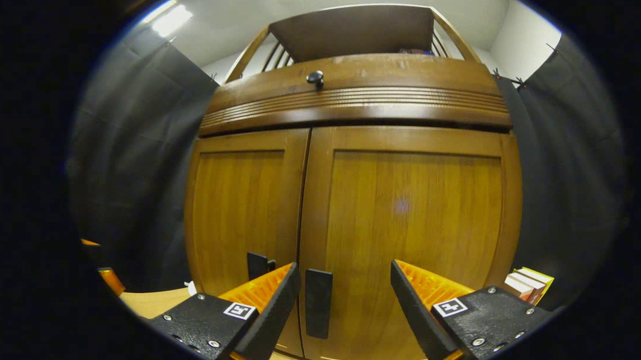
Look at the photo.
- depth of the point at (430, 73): 197 millimeters
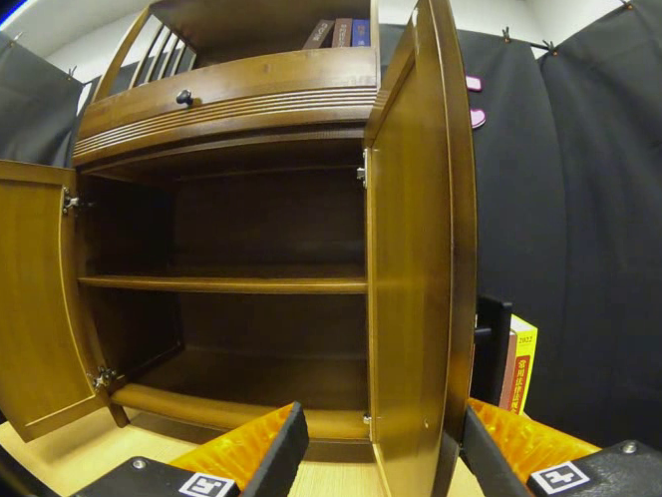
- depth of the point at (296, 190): 755 millimeters
